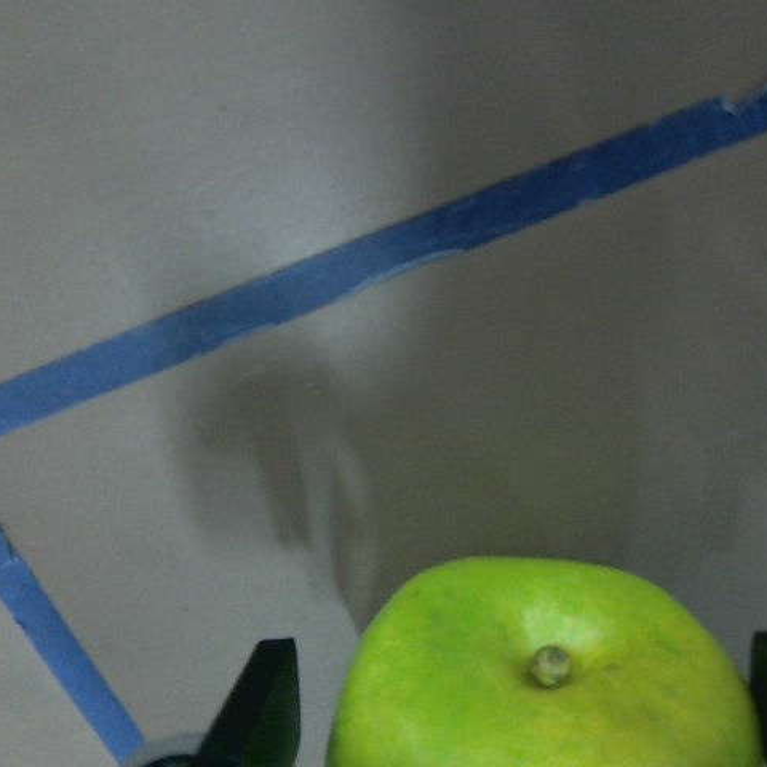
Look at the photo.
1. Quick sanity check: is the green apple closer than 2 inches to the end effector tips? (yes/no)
Yes.
